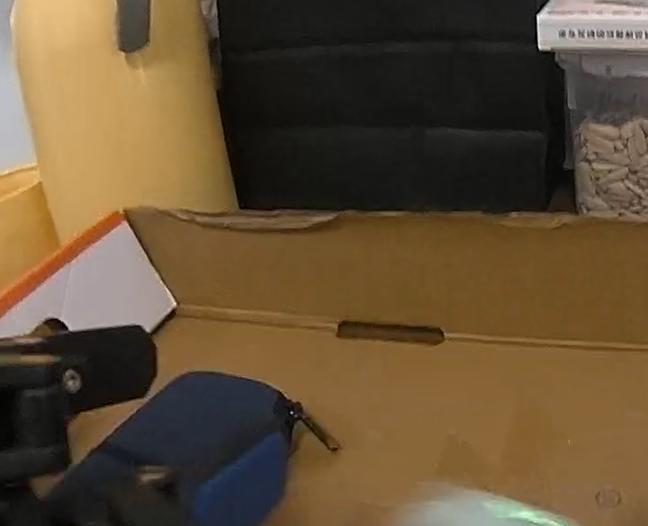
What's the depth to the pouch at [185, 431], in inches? 10.5 inches
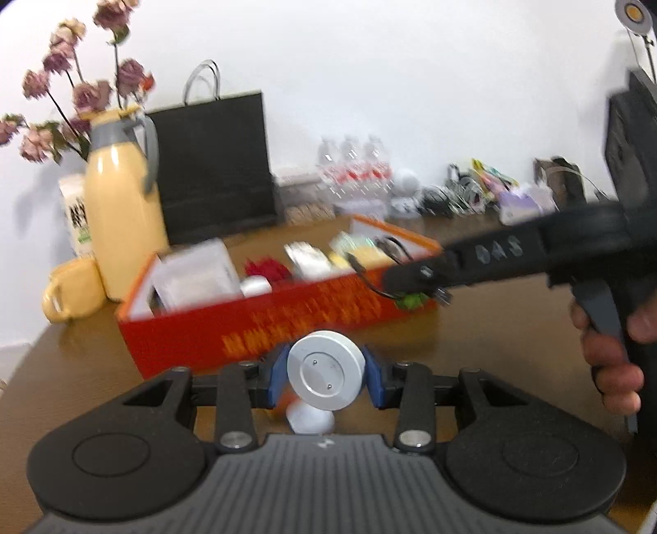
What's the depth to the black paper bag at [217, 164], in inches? 22.1 inches
